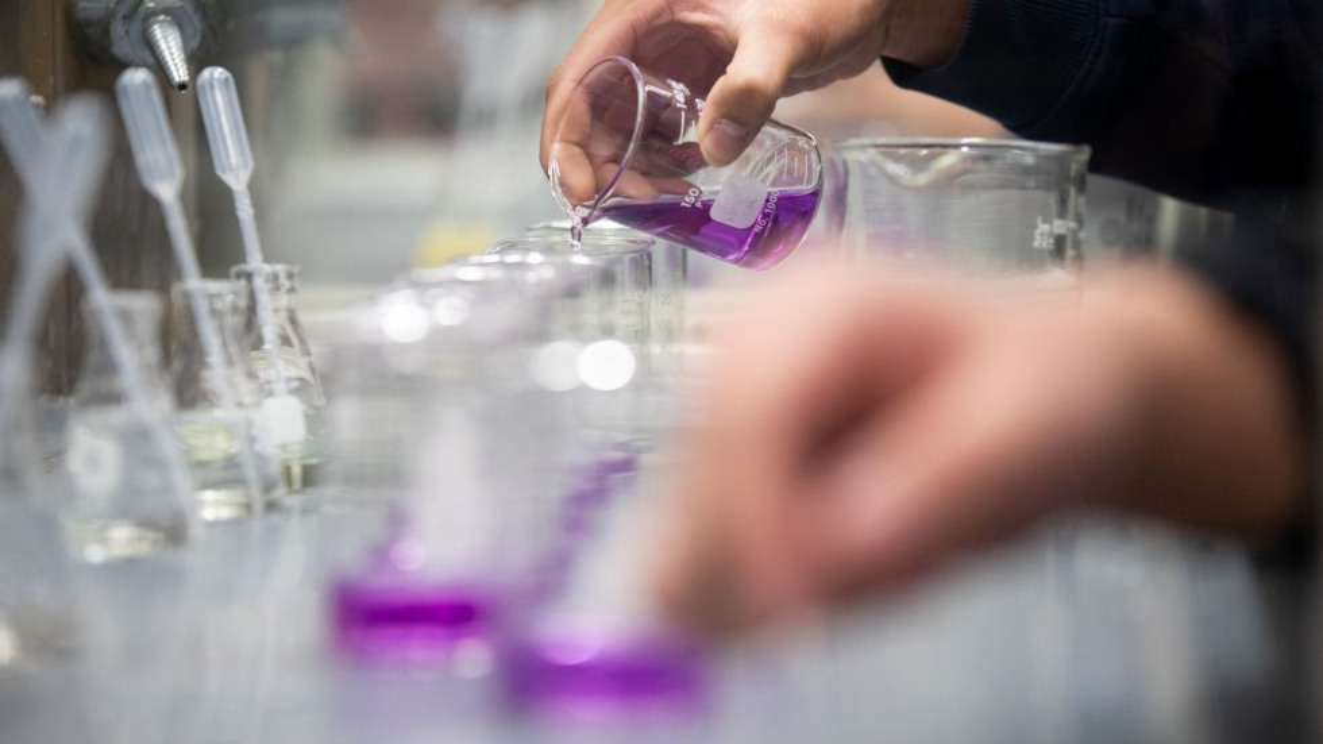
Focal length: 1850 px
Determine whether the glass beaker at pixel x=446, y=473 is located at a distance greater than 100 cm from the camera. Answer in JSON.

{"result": false}

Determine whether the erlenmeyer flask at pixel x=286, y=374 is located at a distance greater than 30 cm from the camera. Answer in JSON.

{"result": true}

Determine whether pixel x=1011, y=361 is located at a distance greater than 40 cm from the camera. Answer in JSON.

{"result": false}

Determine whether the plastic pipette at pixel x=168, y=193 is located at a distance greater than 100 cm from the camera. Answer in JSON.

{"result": false}

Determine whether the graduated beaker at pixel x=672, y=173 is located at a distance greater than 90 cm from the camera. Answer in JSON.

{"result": false}

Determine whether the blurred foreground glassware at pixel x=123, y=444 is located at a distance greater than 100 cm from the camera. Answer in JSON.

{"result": false}

